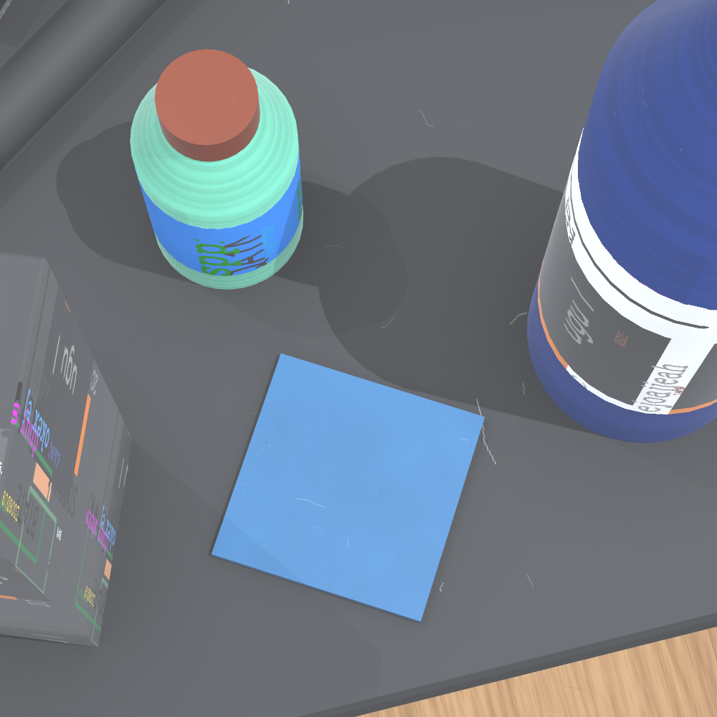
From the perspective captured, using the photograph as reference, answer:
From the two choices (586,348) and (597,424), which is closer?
(586,348)

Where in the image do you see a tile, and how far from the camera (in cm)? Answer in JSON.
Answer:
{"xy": [349, 487], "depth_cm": 62.8}

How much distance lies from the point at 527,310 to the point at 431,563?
0.093 metres

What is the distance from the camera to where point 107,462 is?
0.587 m

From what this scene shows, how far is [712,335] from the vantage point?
514 millimetres

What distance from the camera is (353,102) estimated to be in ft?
2.193

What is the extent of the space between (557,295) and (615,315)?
0.043m

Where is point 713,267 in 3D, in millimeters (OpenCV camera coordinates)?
(85, -22, 462)

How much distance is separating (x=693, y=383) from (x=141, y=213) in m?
0.205

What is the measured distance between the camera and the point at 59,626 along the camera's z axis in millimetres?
574

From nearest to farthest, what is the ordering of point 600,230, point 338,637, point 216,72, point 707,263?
point 707,263 → point 600,230 → point 216,72 → point 338,637

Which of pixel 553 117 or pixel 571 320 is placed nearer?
pixel 571 320

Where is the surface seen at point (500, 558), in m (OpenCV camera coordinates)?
(0.046, 0.065, 0.626)

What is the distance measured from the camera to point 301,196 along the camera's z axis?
0.632 m

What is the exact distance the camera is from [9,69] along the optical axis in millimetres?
645

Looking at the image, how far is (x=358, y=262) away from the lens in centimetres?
65.3

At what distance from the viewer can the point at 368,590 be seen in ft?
2.031

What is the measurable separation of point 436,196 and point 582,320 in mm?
121
